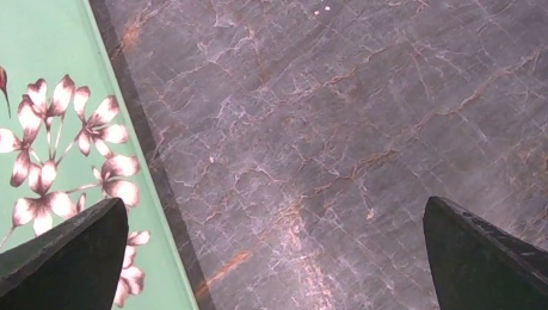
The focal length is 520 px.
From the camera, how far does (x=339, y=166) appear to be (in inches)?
12.56

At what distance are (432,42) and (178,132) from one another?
171mm

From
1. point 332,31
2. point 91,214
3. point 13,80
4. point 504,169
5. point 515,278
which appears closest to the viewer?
point 515,278

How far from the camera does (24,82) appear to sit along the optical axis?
0.363 metres

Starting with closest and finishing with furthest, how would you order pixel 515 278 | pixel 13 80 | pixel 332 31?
pixel 515 278
pixel 332 31
pixel 13 80

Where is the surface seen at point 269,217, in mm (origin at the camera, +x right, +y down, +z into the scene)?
(-3, 39, 327)

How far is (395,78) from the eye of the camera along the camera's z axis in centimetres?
31.4

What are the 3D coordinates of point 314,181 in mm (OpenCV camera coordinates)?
(25, 17, 322)

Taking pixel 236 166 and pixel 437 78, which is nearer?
pixel 437 78

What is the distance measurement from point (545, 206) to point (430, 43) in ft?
0.381

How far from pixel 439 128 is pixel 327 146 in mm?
68

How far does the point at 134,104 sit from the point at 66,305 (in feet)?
0.844

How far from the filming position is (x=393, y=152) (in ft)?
1.026

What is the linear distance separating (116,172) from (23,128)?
78 mm

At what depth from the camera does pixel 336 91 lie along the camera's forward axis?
32.2 cm

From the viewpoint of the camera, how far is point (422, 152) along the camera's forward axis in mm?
309

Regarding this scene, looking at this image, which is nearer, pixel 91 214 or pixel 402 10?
pixel 91 214

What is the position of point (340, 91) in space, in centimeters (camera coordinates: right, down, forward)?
(4.2, -4.0, 32.1)

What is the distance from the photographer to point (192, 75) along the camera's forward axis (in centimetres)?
34.2

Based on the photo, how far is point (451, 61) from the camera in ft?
1.010

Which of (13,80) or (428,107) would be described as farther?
(13,80)

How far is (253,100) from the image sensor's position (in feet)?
1.090

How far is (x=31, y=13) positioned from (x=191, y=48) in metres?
0.122
